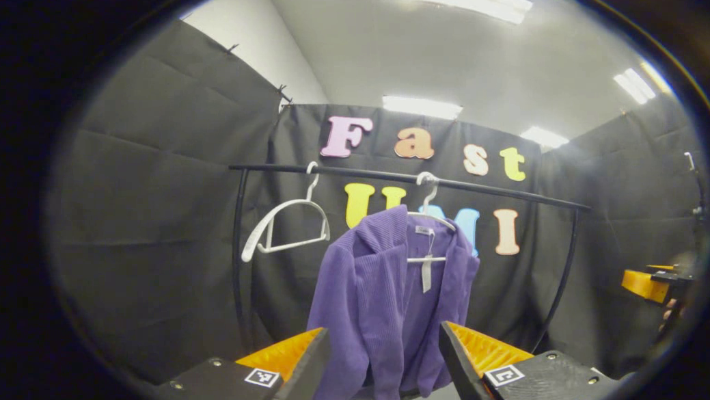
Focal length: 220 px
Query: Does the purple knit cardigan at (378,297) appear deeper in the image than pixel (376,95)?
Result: no
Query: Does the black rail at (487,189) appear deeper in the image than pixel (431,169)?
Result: no
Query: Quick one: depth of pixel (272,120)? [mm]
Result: approximately 1408 millimetres
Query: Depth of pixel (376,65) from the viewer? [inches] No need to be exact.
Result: approximately 101 inches
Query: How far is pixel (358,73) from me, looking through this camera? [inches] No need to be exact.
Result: approximately 111 inches
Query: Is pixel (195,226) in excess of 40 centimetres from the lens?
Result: yes
